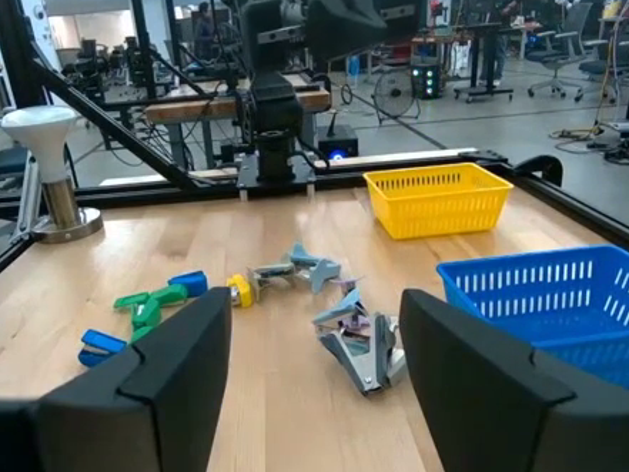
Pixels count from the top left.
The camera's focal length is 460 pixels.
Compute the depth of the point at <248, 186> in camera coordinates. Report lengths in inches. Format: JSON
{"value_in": 28.7}
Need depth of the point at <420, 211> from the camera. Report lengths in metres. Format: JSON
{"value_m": 0.546}
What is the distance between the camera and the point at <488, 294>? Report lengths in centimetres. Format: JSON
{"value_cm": 39.2}
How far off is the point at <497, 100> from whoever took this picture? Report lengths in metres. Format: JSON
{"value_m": 4.629}
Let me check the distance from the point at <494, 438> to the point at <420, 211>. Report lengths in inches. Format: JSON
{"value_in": 19.2}
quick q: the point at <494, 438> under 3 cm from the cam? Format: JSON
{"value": false}
